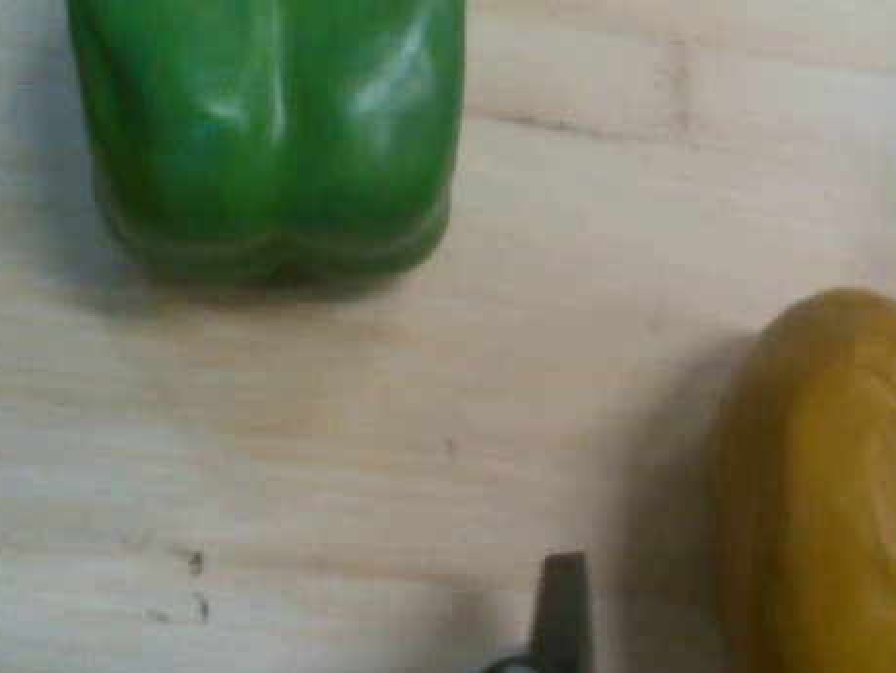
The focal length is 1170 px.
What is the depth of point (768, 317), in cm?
24.5
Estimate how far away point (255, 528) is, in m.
0.215
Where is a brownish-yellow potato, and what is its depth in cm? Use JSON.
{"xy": [885, 532], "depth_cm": 18.3}
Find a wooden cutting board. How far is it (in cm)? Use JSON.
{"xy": [264, 503], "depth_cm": 21.7}
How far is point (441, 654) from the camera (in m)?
0.216
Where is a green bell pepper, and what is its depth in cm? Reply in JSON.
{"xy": [272, 66], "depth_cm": 18.2}
